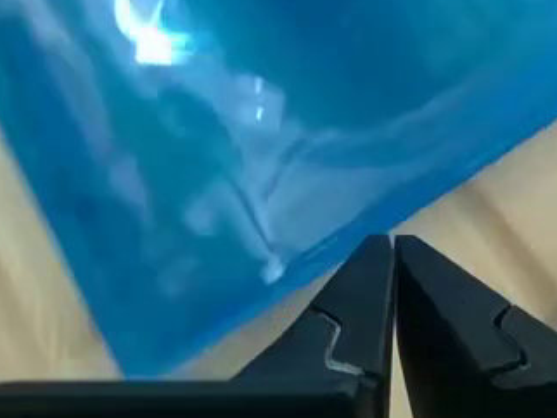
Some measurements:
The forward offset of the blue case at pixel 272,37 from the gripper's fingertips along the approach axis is 0.037 metres.
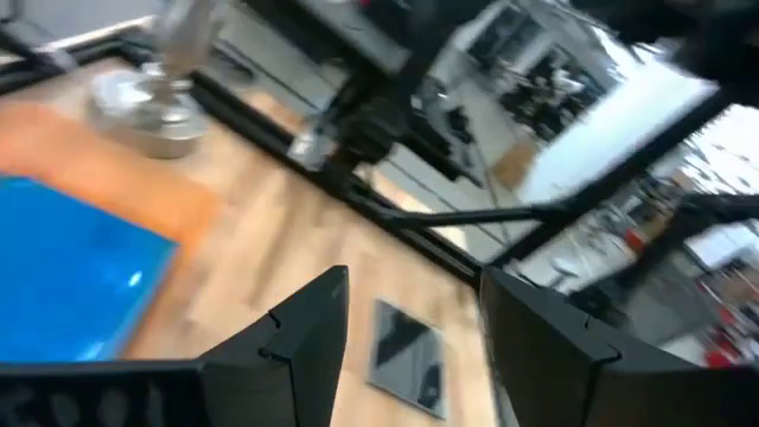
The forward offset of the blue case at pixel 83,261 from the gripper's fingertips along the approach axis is 0.181 metres.
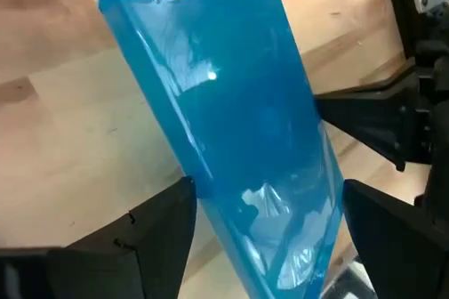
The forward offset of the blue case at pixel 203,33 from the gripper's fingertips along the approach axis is 0.032 metres.
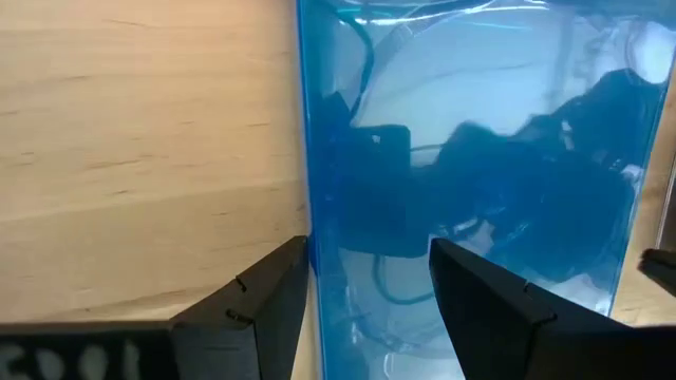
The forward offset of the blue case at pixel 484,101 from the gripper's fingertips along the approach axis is 0.020 metres.
